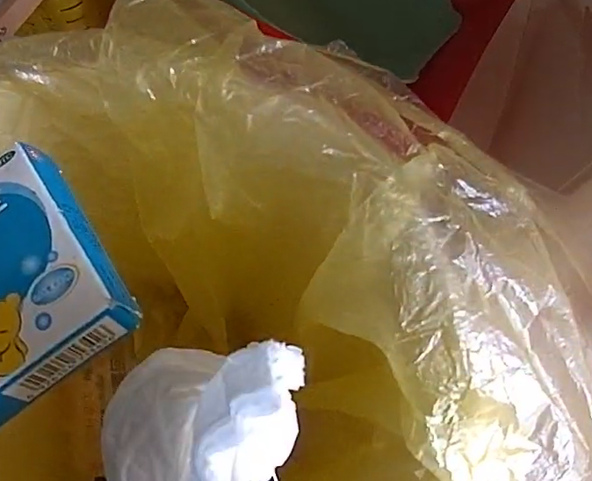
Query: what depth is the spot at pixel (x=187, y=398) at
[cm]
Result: Maybe 10.4 cm.
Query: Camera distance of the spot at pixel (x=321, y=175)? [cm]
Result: 13.5 cm from the camera.
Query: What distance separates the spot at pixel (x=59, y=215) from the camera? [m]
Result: The depth is 0.119 m.
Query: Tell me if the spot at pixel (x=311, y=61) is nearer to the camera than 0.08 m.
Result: no
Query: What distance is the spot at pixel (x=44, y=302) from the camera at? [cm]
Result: Depth: 11.1 cm.
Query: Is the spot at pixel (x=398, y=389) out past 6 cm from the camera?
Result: yes
